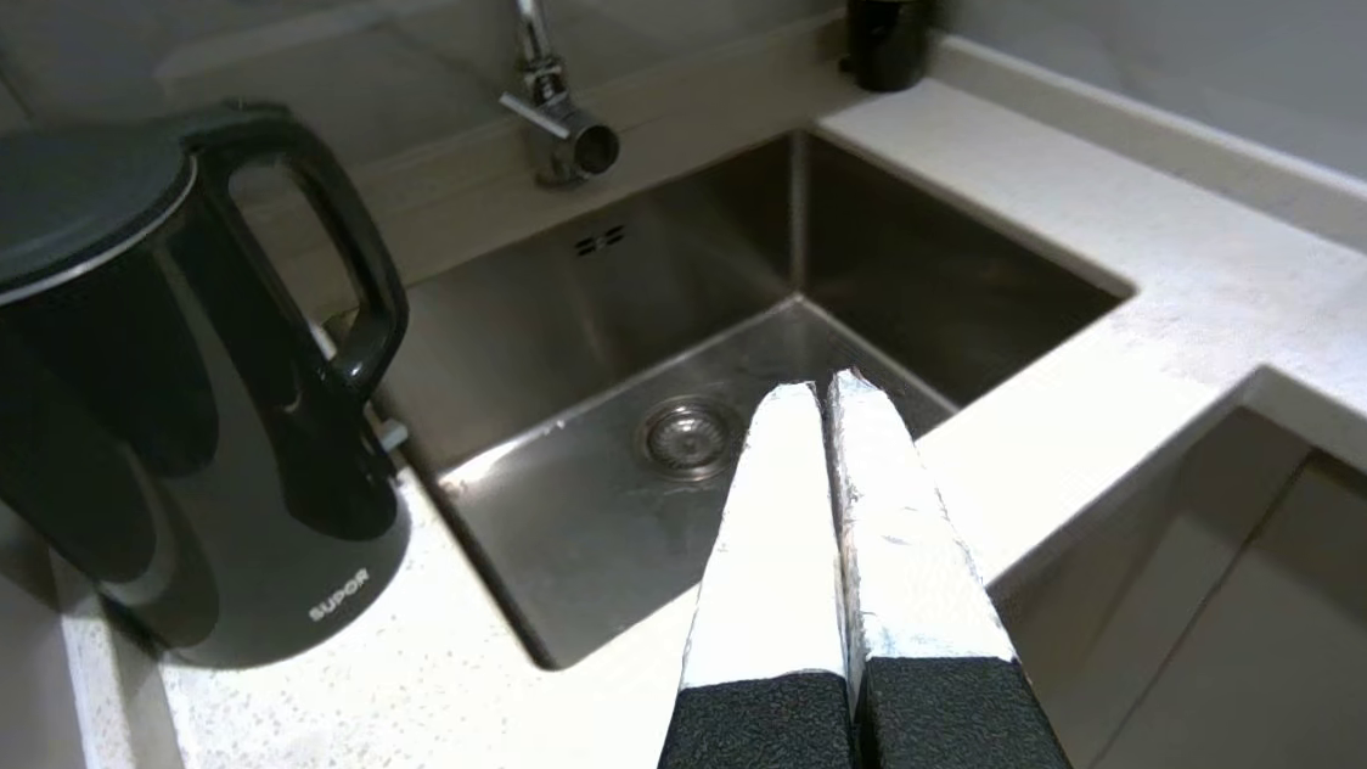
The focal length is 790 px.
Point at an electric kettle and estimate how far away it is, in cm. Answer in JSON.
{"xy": [152, 389], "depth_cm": 29.2}
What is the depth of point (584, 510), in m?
0.737
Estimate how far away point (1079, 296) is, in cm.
63.3
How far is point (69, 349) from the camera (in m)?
0.266
